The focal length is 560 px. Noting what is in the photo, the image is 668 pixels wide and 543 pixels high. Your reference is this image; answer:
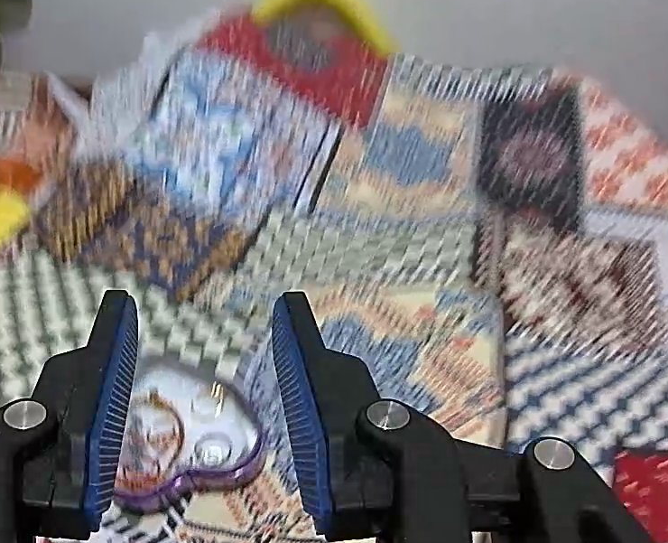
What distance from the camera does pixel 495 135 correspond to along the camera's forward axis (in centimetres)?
71.4

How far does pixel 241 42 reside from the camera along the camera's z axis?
2.222ft

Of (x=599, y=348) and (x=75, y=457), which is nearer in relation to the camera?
(x=75, y=457)

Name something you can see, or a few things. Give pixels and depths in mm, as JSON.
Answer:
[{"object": "bedspread", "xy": [531, 298], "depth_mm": 460}]

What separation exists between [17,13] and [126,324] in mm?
1818

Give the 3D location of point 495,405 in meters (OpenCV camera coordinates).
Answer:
(0.103, 0.085, 0.334)

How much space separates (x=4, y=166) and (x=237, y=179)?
53.1 centimetres

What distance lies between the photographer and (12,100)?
0.90m

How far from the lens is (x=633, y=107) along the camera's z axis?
54.49 inches

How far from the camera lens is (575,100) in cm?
70.0

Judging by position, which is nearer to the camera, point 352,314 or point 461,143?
point 352,314

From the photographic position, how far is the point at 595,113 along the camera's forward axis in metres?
0.68

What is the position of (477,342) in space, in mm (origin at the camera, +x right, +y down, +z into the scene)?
(102, 52, 383)

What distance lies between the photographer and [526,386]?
1.178ft

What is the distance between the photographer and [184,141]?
22.21 inches

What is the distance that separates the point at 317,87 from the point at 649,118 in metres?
1.20

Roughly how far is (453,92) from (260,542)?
25.79 inches

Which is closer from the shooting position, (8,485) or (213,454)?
(8,485)
